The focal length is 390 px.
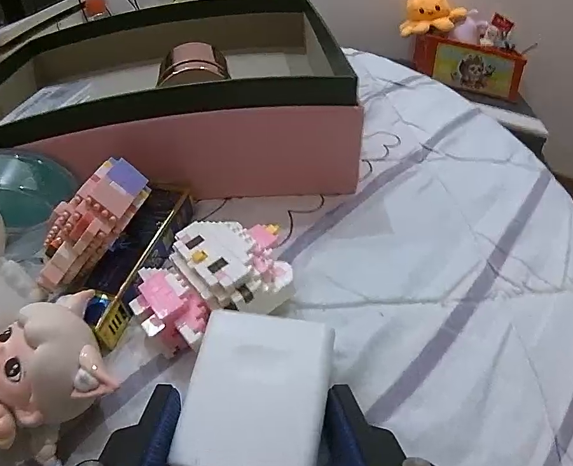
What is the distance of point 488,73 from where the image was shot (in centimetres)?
100.9

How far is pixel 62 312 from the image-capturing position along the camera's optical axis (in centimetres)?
10.6

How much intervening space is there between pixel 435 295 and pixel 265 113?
0.099 metres

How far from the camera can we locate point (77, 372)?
9.7 centimetres

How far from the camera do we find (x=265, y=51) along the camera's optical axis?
1.112 feet

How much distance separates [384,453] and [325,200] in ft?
0.410

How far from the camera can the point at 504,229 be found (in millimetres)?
170

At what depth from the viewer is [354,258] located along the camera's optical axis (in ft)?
0.515

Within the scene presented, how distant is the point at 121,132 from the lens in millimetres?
160

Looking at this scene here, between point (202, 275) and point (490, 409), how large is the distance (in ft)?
0.345

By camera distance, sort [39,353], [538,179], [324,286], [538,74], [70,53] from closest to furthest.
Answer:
1. [39,353]
2. [324,286]
3. [538,179]
4. [70,53]
5. [538,74]

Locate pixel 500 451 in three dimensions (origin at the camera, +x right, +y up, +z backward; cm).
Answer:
(7.0, -6.5, -9.7)

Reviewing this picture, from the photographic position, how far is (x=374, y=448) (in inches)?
3.12

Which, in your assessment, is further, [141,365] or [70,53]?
[70,53]

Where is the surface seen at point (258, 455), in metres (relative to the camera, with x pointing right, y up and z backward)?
(-0.006, -0.055, -0.086)

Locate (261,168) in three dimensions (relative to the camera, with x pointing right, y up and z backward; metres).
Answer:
(-0.011, 0.030, -0.178)

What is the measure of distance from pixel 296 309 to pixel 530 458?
3.91 inches

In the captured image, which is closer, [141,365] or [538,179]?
[141,365]

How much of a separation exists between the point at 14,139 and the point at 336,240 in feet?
0.524

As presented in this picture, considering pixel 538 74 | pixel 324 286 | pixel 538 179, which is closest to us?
pixel 324 286

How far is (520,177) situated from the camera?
203mm

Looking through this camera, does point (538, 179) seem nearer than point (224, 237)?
No

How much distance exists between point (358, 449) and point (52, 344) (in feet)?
0.291
